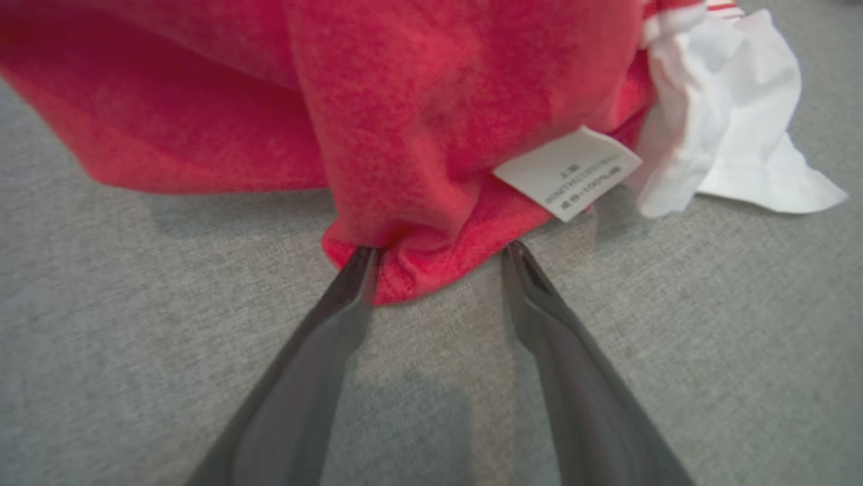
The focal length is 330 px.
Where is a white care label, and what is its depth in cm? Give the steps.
Location: (570, 173)
Edges: (528, 197), (610, 137)
Size in the image = sqrt((610 - 528)^2 + (197 - 137)^2) = 102 px
Physical size: about 2.5 cm
Depth = focal length * physical size / size in the image = 330 * 2.5 / 102 = 8.1 cm
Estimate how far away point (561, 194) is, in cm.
9.2
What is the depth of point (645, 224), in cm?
11.1
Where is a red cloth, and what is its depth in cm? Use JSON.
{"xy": [417, 269], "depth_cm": 9.2}
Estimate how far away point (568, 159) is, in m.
0.08
